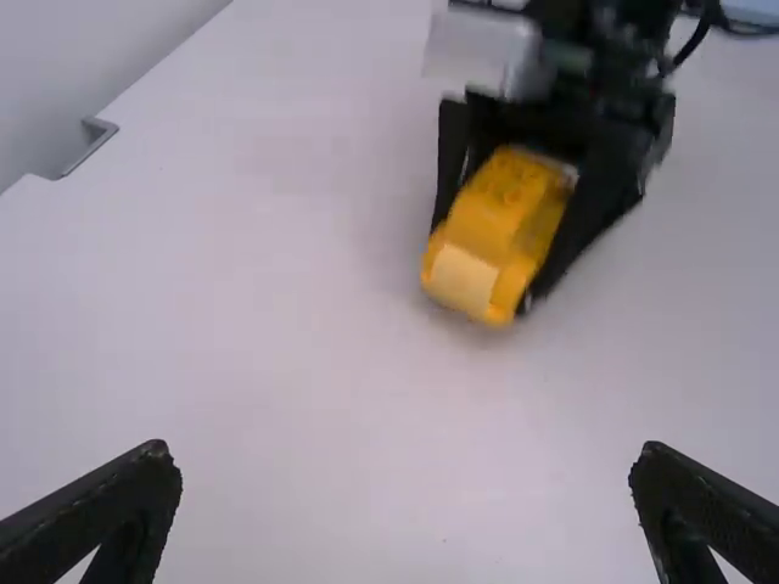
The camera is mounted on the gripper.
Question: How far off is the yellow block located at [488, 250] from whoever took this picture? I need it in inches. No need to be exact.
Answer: The yellow block located at [488, 250] sits about 9 in away.

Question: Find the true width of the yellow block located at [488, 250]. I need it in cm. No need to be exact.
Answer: 5 cm, roughly.

